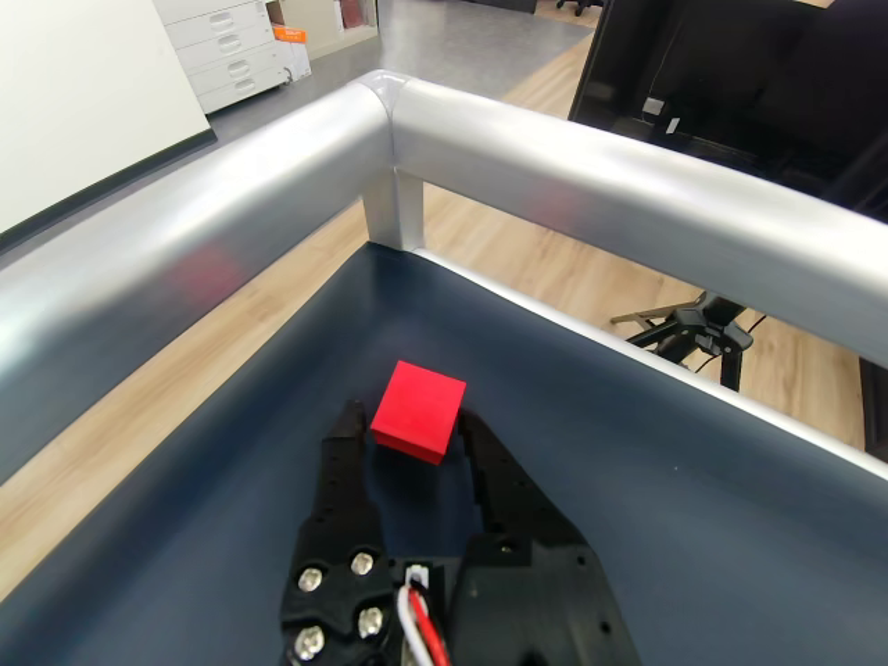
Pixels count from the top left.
For a 60 millimetres opening, is the red cube narrow enough?
(1) No
(2) Yes
(2) Yes

How far is the red cube from me, looking through this camera?
(1) 238 millimetres
(2) 147 millimetres
(2) 147 millimetres

